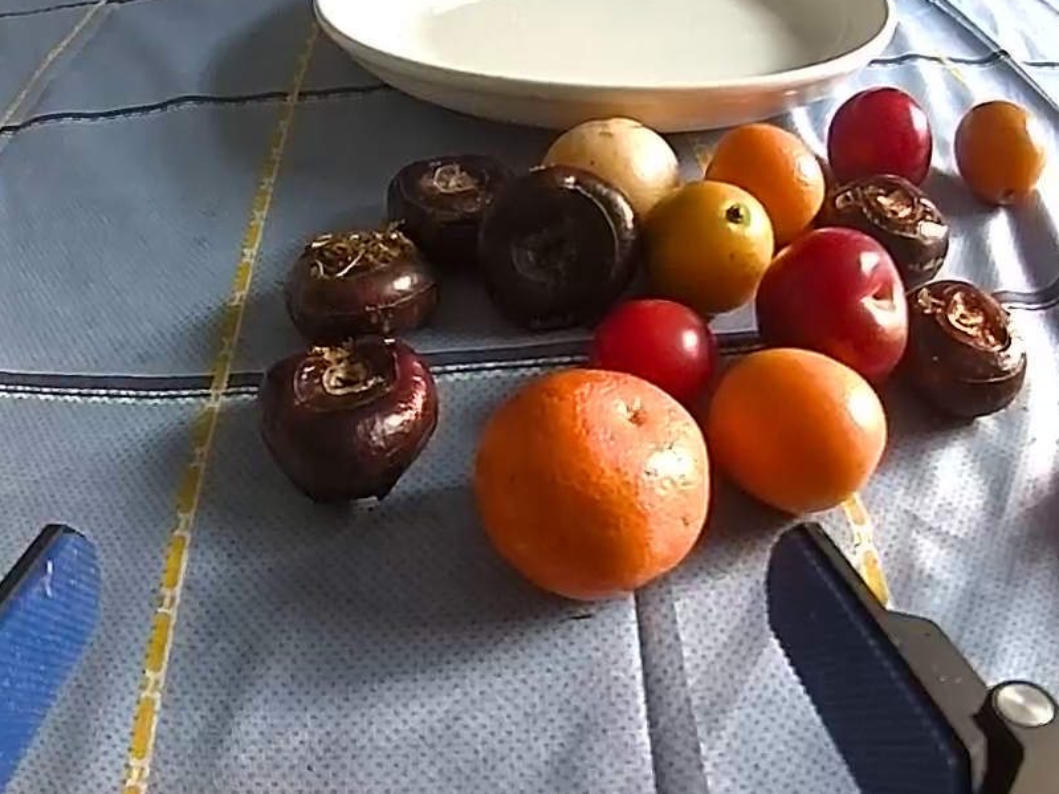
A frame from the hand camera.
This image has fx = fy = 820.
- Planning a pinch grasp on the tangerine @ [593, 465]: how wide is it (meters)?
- Around 0.05 meters, I'd say.
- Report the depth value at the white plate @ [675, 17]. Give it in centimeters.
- I'd say 36 centimeters.
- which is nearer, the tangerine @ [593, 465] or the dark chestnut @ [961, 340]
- The tangerine is nearer.
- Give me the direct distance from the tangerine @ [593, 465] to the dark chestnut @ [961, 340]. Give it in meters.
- Around 0.11 meters, point to point.
